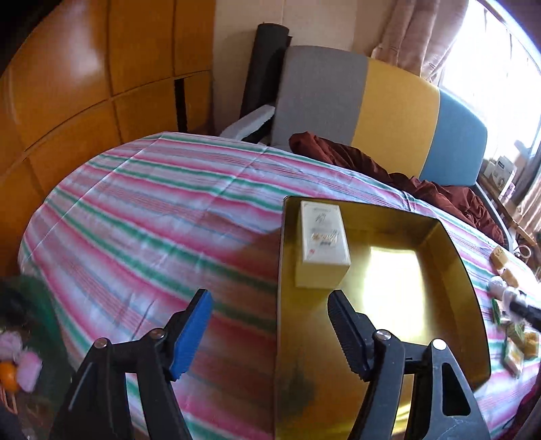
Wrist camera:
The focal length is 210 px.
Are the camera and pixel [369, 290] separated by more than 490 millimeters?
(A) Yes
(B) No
(B) No
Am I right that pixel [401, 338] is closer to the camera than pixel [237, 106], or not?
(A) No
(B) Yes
(B) Yes
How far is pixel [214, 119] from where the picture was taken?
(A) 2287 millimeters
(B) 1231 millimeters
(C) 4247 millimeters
(B) 1231 millimeters
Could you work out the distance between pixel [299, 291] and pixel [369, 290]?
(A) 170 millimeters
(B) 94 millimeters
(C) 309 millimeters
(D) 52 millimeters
(B) 94 millimeters
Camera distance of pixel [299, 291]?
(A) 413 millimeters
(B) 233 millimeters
(B) 233 millimeters
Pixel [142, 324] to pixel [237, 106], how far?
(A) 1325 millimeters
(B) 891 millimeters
(A) 1325 millimeters
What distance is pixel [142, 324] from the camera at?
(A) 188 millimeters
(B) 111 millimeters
(A) 188 millimeters
